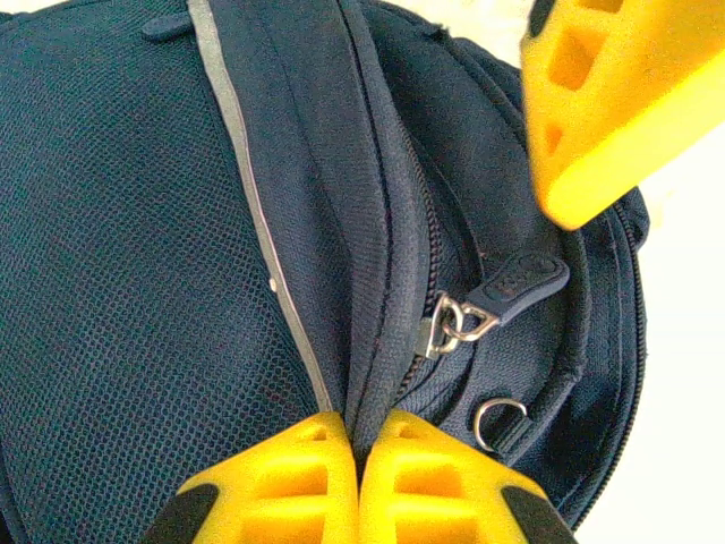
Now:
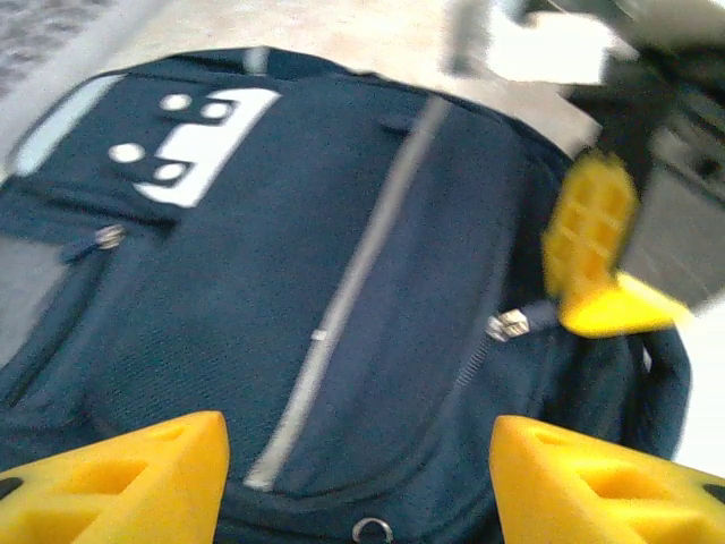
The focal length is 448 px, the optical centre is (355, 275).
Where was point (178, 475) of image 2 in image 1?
on the gripper
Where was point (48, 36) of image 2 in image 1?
out of view
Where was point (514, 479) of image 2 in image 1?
on the gripper
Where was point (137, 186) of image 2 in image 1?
out of view
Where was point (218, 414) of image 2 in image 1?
on the gripper
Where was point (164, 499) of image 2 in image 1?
on the gripper
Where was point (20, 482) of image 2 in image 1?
on the gripper
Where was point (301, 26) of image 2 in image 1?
out of view
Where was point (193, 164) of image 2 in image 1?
out of view
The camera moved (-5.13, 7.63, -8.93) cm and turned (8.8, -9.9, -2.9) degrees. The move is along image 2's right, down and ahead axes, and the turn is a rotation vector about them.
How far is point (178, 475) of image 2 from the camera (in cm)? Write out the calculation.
Same point in image 1: it moves with the camera, so can't triangulate
Depth ≈ 7.1 cm
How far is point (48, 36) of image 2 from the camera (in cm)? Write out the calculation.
Same point in image 1: out of view, so can't triangulate
Depth ≈ 48.3 cm
